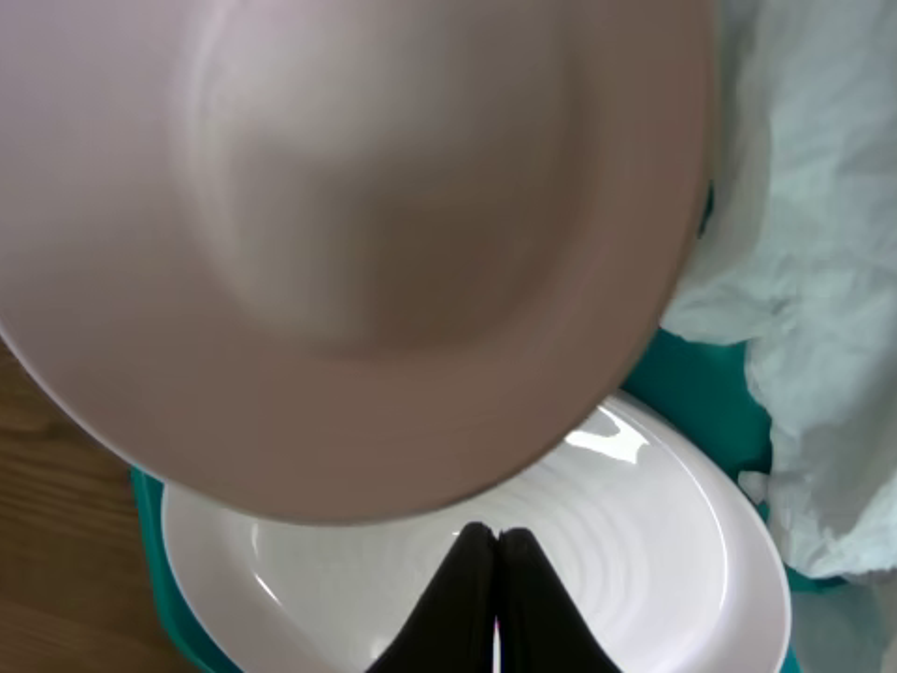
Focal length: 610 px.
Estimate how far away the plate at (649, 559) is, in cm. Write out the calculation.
True size ≈ 17.2 cm
Edge pixels: (163, 533), (767, 533)
Size in the image = 767 - 163 = 604 px
Distance from the camera = focal length * true size / size in the image = 610 * 17.2 / 604 = 17.4 cm
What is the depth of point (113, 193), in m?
0.12
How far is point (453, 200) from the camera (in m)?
0.13
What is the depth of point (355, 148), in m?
0.13
